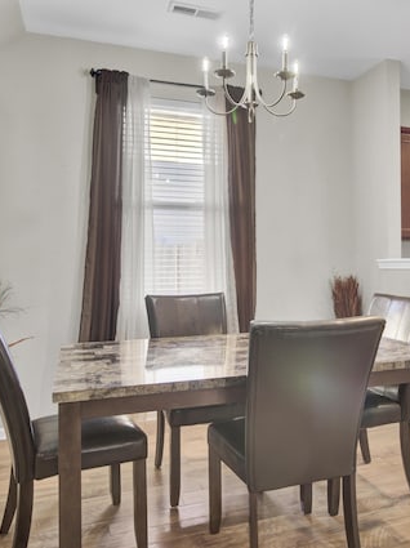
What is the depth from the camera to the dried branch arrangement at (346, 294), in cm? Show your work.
Edge pixels: (346, 275), (346, 317)
True size across the line of sight ≈ 36.7 cm
Apparent size = 317 - 275 = 42 px
Focal length ≈ 470 px
Distance = focal length × true size / apparent size = 470 × 36.7 / 42 = 410.7 cm
